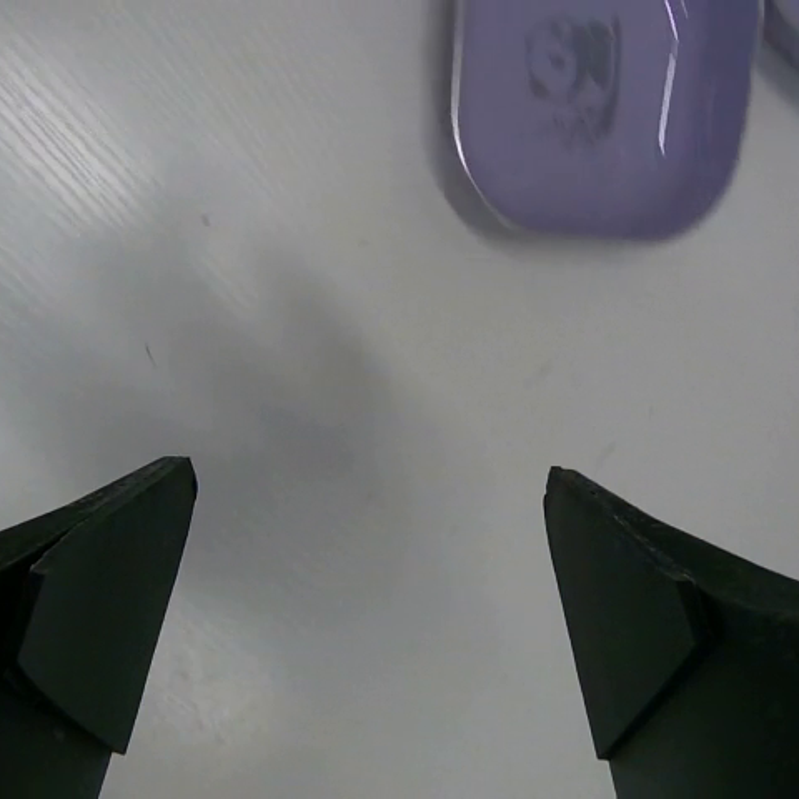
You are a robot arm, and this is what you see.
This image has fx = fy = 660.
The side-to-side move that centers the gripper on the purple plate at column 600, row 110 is 10.1 cm right.
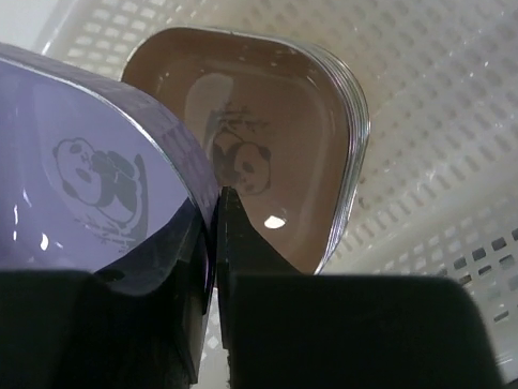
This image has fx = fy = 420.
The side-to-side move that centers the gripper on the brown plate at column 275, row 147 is 3.1 cm right.
